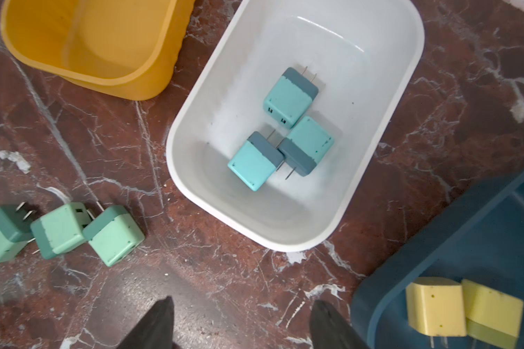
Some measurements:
Q: What's the sideways correction so the jaws line up with the white storage box at 398,85? Roughly is fine.
A: right 5 inches
Q: you're the gripper. is the dark blue box at 384,299 less than 10 inches from your fingertips?
A: yes
Q: From where this photo was taken, how far away is the white storage box at 398,85? Roughly is fine.
A: 8 inches
